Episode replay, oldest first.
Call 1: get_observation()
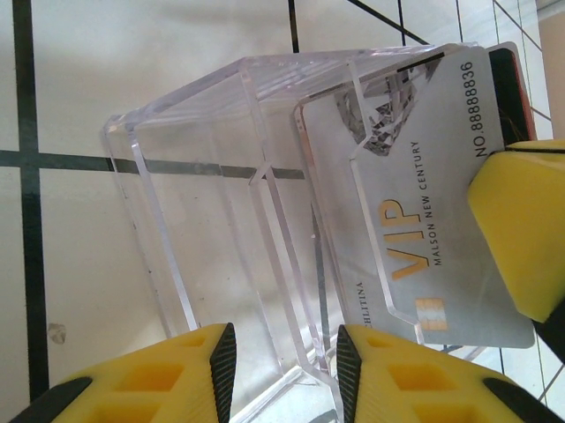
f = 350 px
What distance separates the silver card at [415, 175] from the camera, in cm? 10.4
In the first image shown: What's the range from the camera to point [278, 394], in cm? 13.0
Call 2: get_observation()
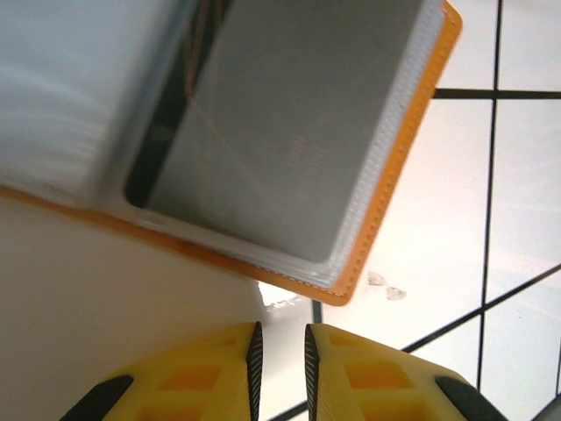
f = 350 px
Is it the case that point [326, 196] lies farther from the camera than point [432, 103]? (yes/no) No
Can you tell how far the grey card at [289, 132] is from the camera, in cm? 9.6
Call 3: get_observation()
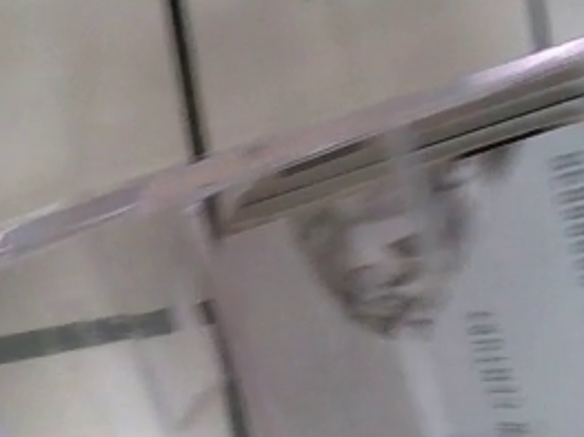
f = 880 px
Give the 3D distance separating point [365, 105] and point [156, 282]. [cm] 6.0
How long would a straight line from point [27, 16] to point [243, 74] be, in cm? 4.0
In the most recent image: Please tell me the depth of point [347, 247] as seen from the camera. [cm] 13.0
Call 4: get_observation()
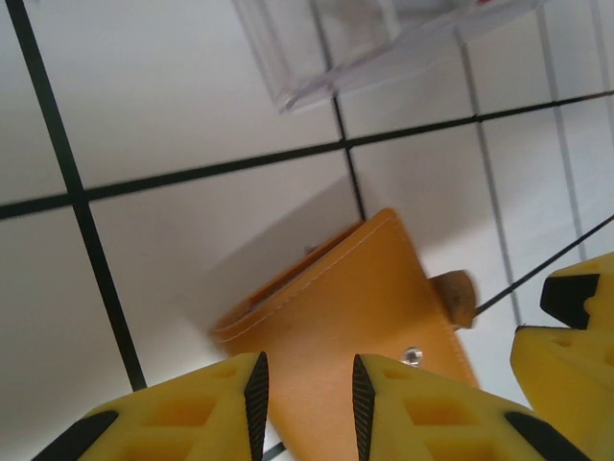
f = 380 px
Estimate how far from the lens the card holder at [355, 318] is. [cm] 13.0
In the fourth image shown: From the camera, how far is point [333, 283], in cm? 12.5
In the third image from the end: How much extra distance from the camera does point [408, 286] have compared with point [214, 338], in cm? 5.4
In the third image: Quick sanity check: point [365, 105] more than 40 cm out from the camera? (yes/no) No
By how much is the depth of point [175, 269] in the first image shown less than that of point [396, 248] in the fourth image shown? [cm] 2.8
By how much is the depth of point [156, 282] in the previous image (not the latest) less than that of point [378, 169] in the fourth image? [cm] 2.3
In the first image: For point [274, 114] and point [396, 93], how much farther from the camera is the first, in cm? 3.1
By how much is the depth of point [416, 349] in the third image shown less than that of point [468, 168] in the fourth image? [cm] 7.9
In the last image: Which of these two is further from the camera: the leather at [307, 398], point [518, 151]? point [518, 151]
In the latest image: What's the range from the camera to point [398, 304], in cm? 13.7
